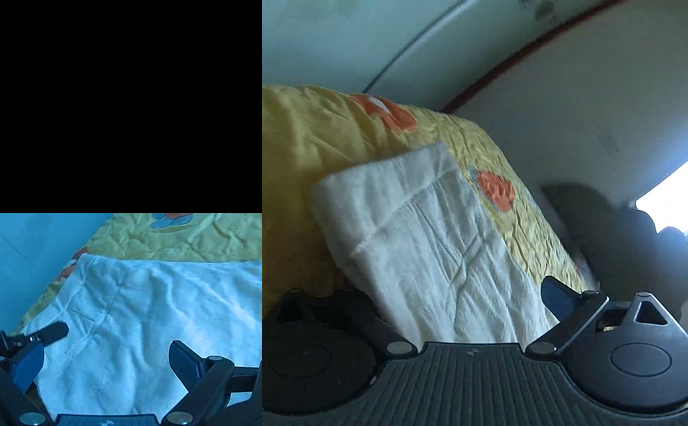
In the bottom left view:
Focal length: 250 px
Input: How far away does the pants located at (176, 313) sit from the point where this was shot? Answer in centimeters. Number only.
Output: 25.3
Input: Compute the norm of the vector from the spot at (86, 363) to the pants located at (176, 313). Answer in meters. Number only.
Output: 0.111
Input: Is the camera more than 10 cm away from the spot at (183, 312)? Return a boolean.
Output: true
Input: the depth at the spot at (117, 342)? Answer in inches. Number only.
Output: 10.6
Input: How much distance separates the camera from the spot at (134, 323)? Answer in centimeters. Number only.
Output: 27.6
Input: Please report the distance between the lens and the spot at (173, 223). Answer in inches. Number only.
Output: 14.7
